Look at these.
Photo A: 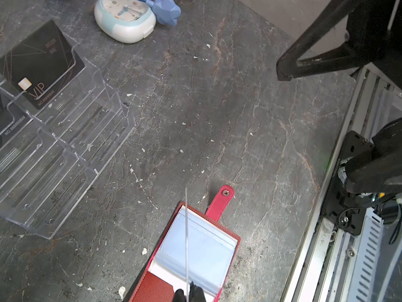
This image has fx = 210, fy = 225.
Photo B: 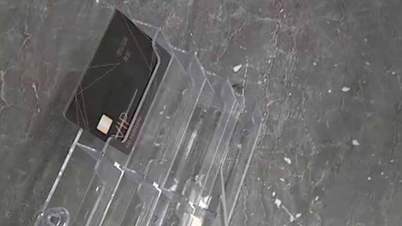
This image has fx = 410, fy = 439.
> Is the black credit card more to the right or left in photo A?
left
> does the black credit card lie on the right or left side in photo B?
left
